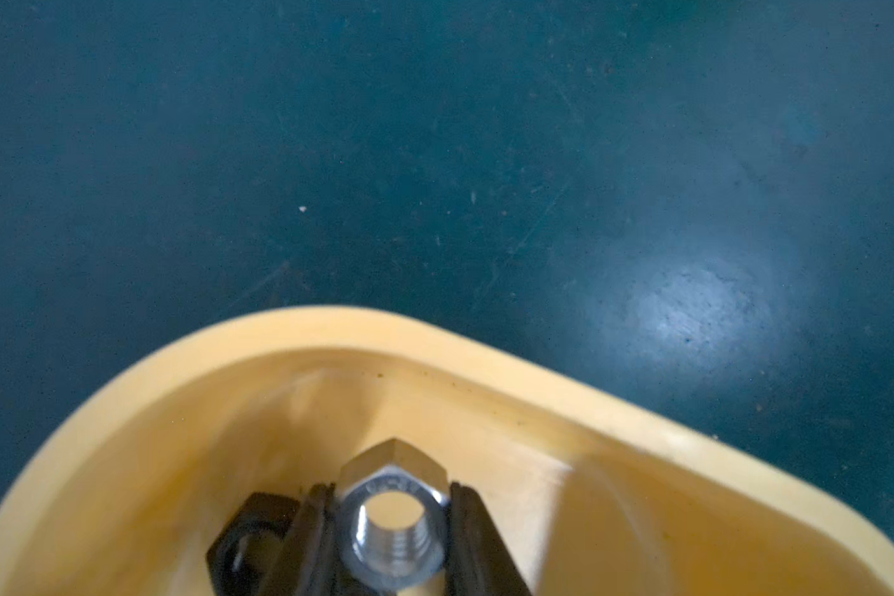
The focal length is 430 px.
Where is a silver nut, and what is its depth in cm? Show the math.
Location: (391, 558)
Endpoints: (337, 515), (445, 515)
Size in pixels = 445 − 337 = 108 px
Real size ≈ 2.1 cm
Distance from the camera = focal length × real size ÷ size in pixels = 430 × 2.1 ÷ 108 = 8.4 cm
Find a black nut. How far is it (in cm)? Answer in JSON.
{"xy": [242, 553], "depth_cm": 11.1}
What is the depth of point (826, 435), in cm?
14.0
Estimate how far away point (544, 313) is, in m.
0.13
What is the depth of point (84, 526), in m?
0.07
